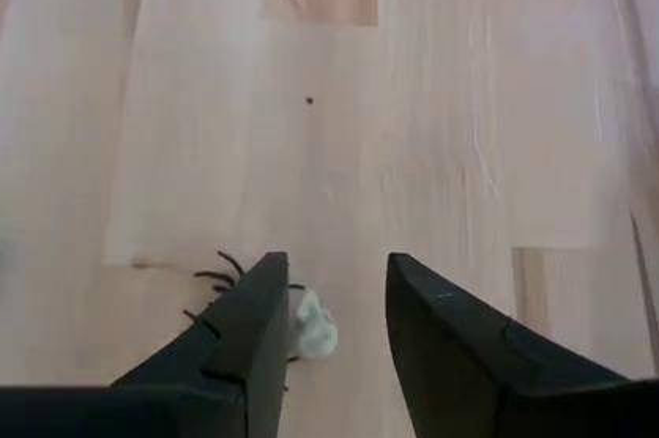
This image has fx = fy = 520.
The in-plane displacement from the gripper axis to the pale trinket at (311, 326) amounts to 0.007 m left and 0.036 m down.
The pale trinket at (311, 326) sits 0.051 m from the gripper's fingertips.
